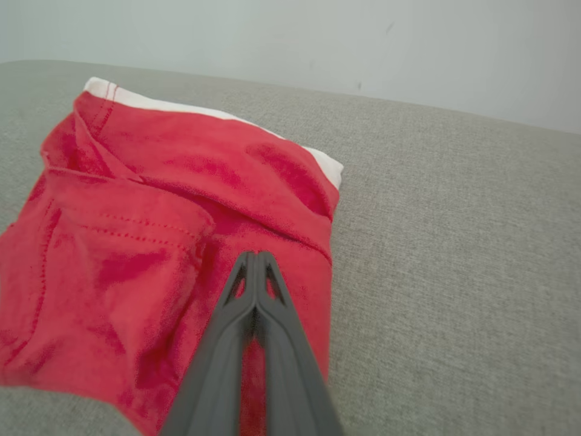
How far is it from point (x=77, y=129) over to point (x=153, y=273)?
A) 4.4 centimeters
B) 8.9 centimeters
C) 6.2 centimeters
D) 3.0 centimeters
B) 8.9 centimeters
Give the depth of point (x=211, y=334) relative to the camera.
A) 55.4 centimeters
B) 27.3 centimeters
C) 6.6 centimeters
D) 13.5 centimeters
C) 6.6 centimeters
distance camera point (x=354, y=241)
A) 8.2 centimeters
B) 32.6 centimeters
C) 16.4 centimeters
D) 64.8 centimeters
C) 16.4 centimeters
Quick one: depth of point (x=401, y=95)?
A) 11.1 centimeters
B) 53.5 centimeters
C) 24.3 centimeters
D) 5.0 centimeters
B) 53.5 centimeters
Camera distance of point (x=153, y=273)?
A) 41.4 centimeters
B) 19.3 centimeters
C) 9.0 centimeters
C) 9.0 centimeters
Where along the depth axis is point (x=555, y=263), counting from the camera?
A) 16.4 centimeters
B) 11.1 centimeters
A) 16.4 centimeters
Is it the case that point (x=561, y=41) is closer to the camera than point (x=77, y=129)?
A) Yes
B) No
B) No
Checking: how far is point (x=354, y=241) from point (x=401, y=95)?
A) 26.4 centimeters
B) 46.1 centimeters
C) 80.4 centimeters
B) 46.1 centimeters
